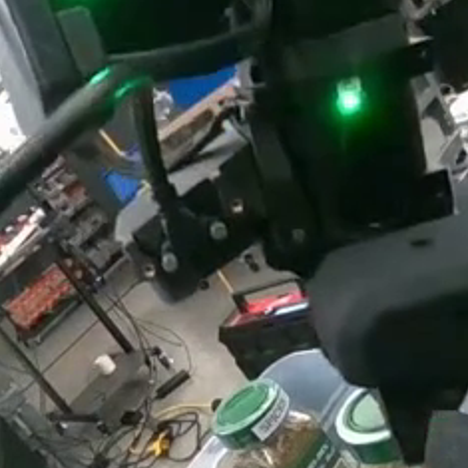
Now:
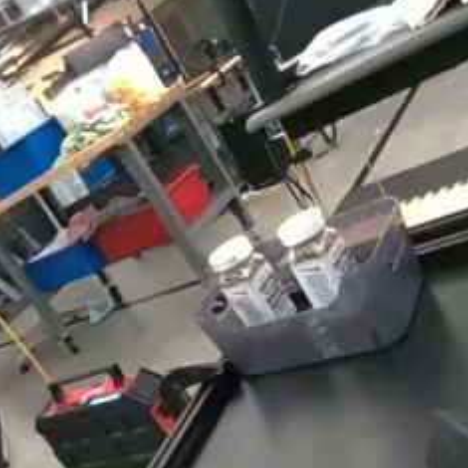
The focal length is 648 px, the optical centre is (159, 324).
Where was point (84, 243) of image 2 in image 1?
hidden
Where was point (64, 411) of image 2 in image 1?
[248, 320]
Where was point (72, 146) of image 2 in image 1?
hidden
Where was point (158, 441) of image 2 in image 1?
hidden
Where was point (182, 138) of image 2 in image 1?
hidden
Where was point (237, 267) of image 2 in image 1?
out of view
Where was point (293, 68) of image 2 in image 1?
out of view
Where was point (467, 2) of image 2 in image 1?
out of view
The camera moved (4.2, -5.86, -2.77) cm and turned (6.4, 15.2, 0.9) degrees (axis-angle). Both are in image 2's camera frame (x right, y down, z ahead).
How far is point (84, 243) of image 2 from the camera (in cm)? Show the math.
Match in image 1: hidden, so can't triangulate
Estimated depth: about 363.3 cm
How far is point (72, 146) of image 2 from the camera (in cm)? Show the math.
Match in image 1: hidden, so can't triangulate
Estimated depth: about 318.9 cm
